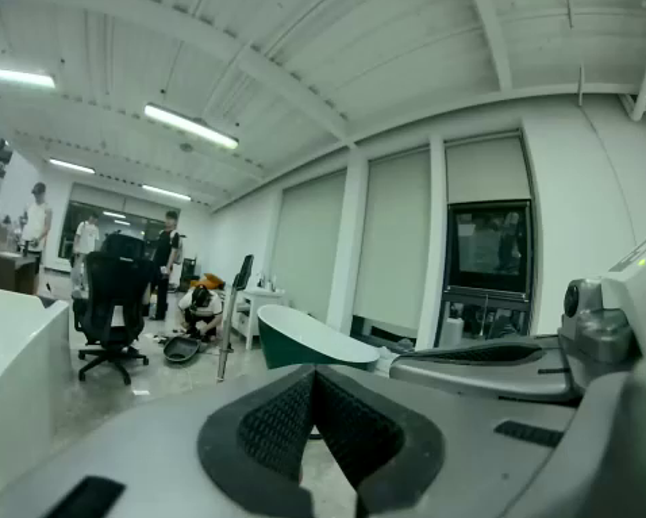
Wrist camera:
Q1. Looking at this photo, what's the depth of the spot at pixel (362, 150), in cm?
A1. 229.2

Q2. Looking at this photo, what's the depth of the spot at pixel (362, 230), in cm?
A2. 230.9

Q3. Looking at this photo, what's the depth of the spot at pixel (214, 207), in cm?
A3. 510.7

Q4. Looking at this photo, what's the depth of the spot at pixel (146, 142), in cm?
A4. 256.3

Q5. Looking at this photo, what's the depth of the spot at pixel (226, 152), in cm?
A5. 301.0

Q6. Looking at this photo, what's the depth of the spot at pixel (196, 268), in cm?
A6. 488.8

